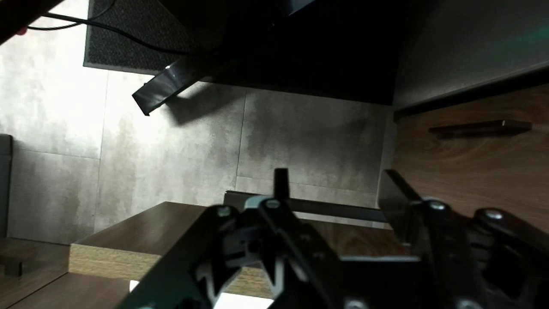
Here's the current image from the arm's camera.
The handle @ (480, 127) to the spot at pixel (303, 253), how far? A rough figure will do.
Answer: 47 centimeters.
The spot at pixel (139, 156) to the spot at pixel (68, 59), how far? A rough figure will do.
Answer: 39 centimeters.
The spot at pixel (220, 149) to the spot at pixel (360, 153), how far? A rough figure will do.
Answer: 45 centimeters.
